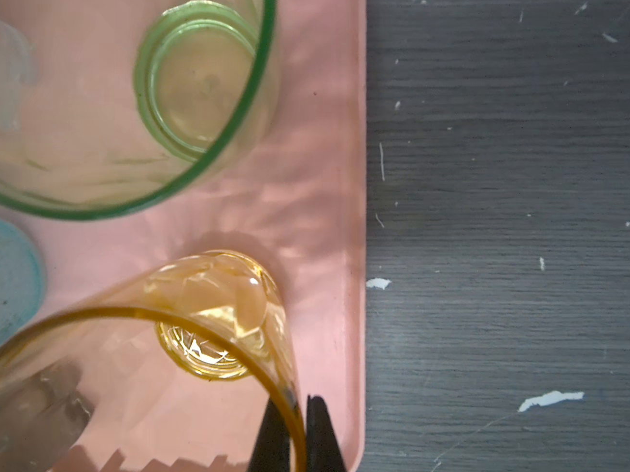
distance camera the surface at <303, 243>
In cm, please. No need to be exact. Its depth is about 16 centimetres.
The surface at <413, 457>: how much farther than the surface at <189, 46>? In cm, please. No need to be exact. Close to 4 centimetres.
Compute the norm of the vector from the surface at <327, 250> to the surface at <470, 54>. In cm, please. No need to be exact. About 11 centimetres, straight-line.
